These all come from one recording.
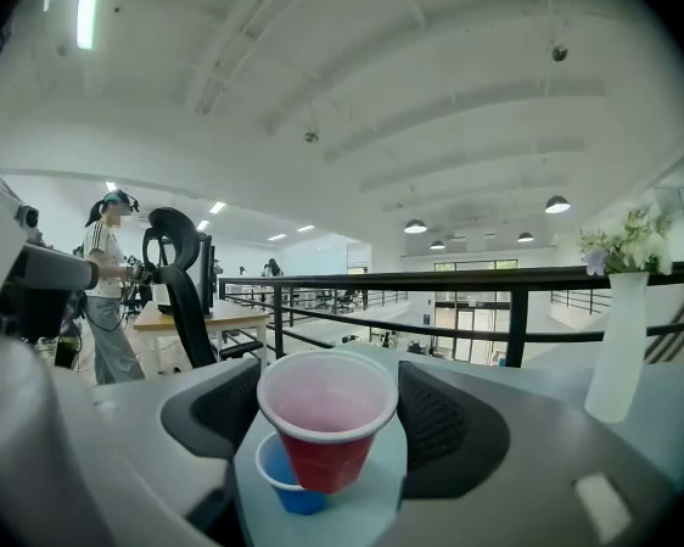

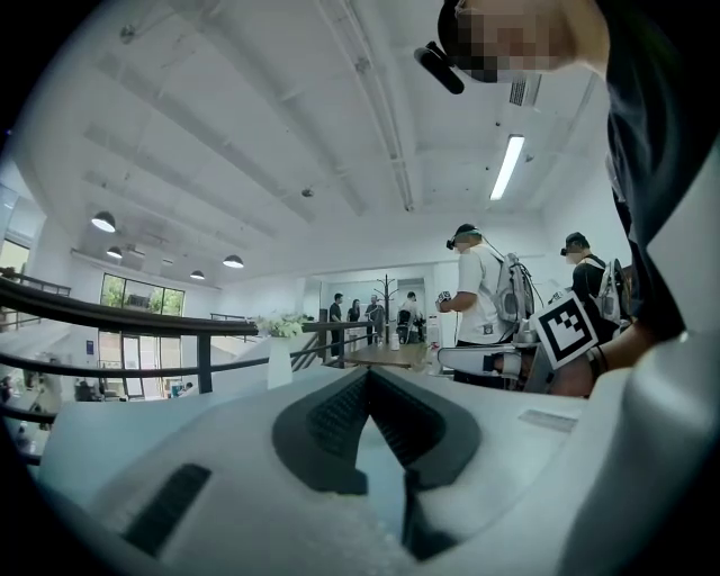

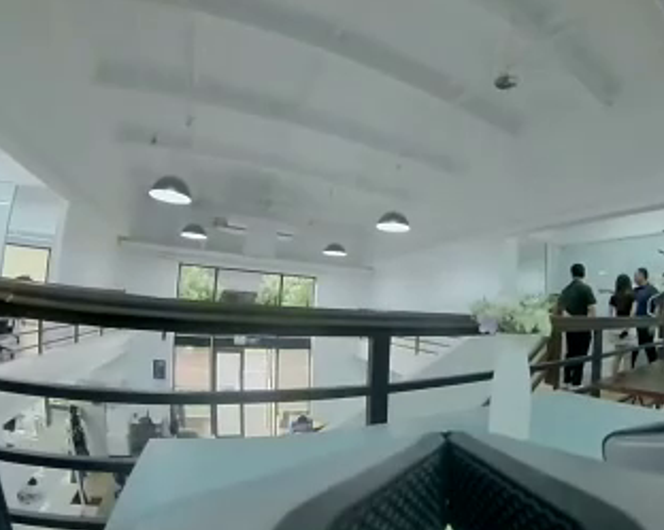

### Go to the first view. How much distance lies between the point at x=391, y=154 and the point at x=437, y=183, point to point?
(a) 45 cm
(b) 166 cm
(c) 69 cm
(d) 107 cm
b

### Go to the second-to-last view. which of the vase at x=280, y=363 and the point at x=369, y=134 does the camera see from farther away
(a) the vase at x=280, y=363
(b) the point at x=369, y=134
b

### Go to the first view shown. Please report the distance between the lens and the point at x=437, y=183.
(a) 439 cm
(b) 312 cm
a

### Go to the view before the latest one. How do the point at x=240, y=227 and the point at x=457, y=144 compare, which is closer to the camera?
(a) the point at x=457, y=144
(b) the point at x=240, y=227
a

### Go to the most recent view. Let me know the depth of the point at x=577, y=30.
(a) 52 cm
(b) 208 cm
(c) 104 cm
b

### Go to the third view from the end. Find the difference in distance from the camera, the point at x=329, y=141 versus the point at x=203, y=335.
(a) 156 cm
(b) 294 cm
b

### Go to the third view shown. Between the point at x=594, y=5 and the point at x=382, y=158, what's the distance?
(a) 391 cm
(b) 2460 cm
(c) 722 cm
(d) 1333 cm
a

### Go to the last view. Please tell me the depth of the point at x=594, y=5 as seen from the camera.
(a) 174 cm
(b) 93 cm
a

